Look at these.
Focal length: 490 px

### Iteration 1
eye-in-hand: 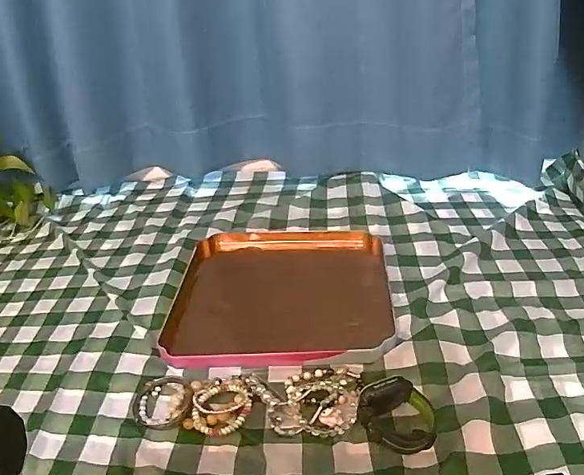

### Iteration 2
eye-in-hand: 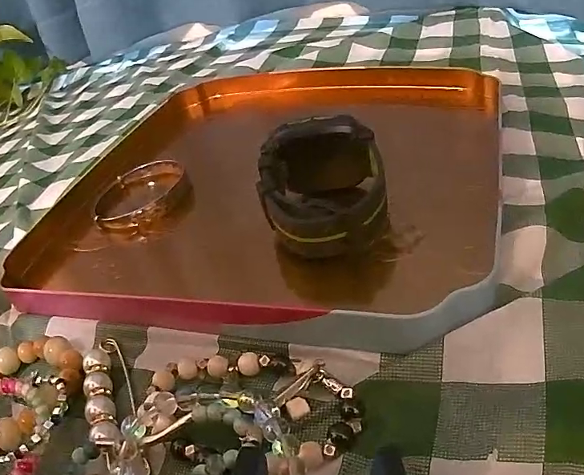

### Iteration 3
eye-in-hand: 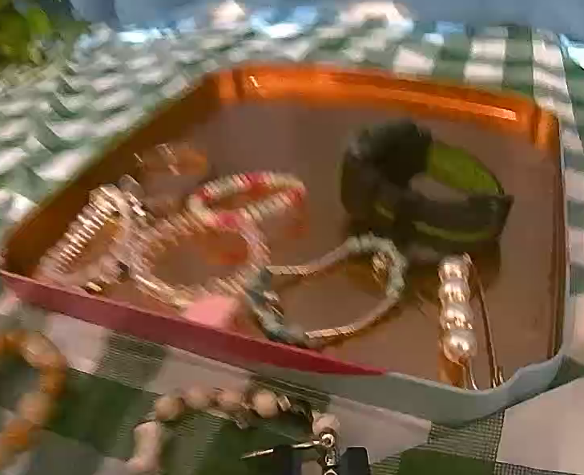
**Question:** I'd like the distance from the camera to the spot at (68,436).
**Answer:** 143 millimeters

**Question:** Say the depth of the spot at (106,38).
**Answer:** 657 millimeters

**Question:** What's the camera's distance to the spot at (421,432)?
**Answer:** 128 millimeters

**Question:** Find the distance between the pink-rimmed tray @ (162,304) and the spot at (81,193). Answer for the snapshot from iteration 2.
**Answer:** 157 millimeters

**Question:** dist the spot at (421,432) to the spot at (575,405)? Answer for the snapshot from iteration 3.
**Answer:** 48 millimeters

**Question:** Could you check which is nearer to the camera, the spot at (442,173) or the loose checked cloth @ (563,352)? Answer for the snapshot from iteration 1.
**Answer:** the loose checked cloth @ (563,352)

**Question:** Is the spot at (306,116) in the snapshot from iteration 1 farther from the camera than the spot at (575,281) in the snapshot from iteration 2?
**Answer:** yes

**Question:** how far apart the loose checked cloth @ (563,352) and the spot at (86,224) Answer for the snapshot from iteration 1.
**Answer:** 751 millimeters

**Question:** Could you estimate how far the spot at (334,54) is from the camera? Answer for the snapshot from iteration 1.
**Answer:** 739 millimeters

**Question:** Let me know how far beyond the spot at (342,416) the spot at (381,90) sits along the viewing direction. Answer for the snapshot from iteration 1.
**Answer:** 344 millimeters

